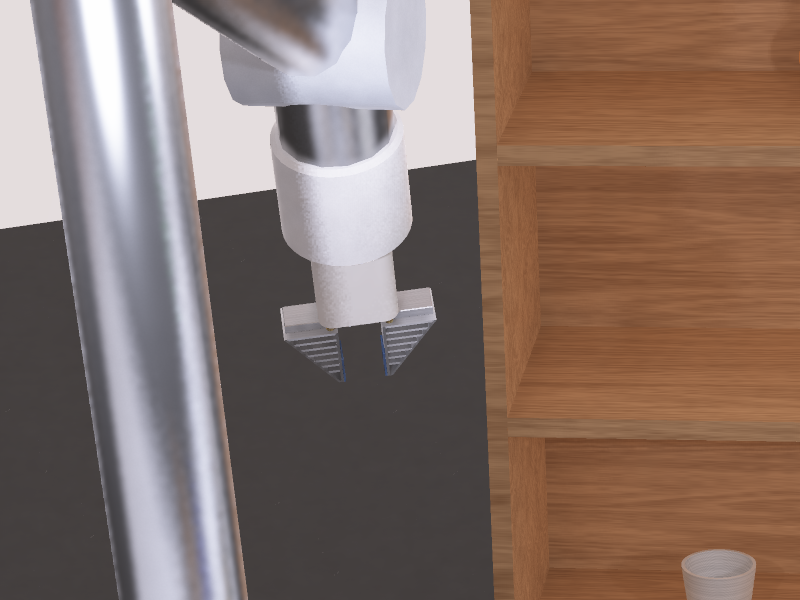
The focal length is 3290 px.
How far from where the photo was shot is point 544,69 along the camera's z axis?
2995 mm

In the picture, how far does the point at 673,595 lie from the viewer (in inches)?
121.42

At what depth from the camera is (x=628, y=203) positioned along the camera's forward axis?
302.4cm

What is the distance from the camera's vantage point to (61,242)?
587.6 cm

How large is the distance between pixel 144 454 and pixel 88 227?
120 mm

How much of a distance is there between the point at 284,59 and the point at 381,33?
5.5cm

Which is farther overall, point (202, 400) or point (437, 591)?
point (437, 591)

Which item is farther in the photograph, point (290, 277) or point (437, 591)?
point (290, 277)

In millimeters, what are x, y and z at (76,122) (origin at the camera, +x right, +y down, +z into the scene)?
(-147, -81, 1492)

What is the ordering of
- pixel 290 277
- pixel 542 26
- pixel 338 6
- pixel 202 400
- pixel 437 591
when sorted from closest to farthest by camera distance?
pixel 202 400, pixel 338 6, pixel 542 26, pixel 437 591, pixel 290 277

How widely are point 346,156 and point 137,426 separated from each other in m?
0.283

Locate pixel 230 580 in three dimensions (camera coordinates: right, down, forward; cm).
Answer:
(-8.3, 13.8, 161.6)

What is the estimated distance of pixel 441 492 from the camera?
468.8cm

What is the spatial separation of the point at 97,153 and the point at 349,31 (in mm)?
261

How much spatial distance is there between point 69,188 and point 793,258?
5.209 feet

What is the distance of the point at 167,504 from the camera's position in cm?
157.9

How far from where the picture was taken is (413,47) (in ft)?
5.823

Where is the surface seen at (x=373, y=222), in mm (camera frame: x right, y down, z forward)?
(-15, -43, 1820)

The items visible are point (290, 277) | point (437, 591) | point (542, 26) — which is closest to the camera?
point (542, 26)

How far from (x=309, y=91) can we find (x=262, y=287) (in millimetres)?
3843

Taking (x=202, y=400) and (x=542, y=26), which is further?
(x=542, y=26)

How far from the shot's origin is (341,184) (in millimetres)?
1796

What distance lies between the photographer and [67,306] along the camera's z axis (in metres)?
5.540
